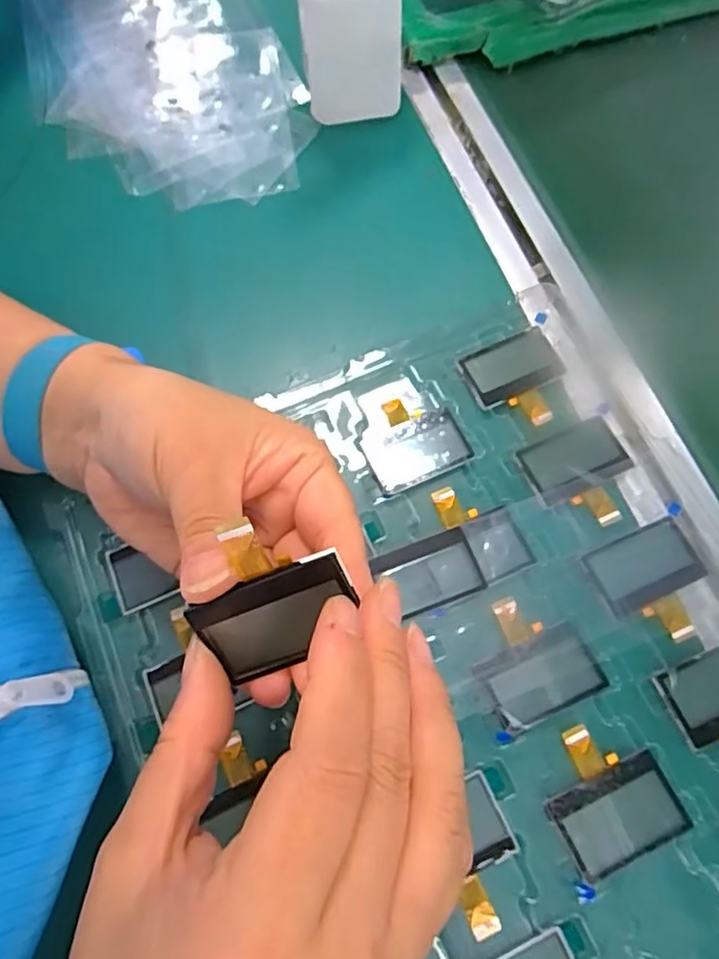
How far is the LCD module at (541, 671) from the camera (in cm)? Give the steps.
Opposite edges: (492, 702), (589, 650)
Real size ≈ 4.5 cm
Size in the image = sqrt((589 - 492)^2 + (702 - 650)^2) = 110 px
Focal length ≈ 630 px
Depth = focal length * real size / size in the image = 630 * 4.5 / 110 = 25.8 cm
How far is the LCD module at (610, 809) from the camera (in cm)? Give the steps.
Opposite edges: (567, 844), (669, 785)
Real size ≈ 4.5 cm
Size in the image = sqrt((669 - 567)^2 + (844 - 785)^2) = 118 px
Depth = focal length * real size / size in the image = 630 * 4.5 / 118 = 24.0 cm
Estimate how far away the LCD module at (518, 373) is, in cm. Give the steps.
Opposite edges: (471, 387), (554, 350)
Real size ≈ 4.5 cm
Size in the image = sqrt((554 - 471)^2 + (387 - 350)^2) = 91 px
Depth = focal length * real size / size in the image = 630 * 4.5 / 91 = 31.2 cm
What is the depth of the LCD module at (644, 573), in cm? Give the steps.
Opposite edges: (600, 591), (691, 547)
Real size ≈ 4.3 cm
Size in the image = sqrt((691 - 600)^2 + (591 - 547)^2) = 101 px
Depth = focal length * real size / size in the image = 630 * 4.3 / 101 = 26.8 cm
